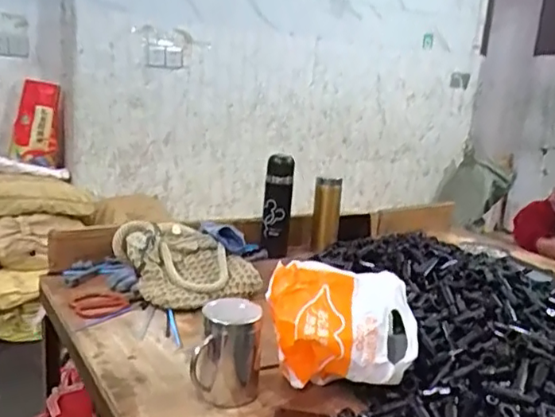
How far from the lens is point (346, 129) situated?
2952mm

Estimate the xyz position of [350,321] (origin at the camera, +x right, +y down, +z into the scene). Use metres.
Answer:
(0.093, 0.145, 0.744)

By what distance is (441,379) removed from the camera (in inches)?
30.19

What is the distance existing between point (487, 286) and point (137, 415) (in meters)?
0.63

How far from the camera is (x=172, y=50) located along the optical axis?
2.49 metres

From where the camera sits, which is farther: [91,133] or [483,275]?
[91,133]

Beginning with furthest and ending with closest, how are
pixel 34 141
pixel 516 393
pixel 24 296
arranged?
pixel 34 141 → pixel 24 296 → pixel 516 393

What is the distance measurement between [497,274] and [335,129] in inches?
77.02

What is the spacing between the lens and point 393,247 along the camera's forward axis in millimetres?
1219

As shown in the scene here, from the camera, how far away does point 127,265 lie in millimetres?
1103

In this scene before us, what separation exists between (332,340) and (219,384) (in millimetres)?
165

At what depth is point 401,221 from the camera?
58.98 inches

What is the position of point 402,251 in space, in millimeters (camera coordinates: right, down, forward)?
(258, 89, 1195)

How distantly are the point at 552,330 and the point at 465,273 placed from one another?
197 millimetres

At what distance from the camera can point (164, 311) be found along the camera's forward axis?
0.97m

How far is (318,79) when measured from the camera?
292.1cm

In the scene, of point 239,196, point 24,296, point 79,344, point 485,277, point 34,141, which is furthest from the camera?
point 239,196

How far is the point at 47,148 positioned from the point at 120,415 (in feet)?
6.29

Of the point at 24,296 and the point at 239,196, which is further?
the point at 239,196

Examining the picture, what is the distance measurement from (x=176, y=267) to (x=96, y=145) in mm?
1627

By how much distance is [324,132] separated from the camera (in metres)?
2.92

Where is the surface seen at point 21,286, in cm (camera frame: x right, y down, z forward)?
(-92.6, 28.1, 210.5)

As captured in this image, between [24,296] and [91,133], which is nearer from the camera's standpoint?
[24,296]
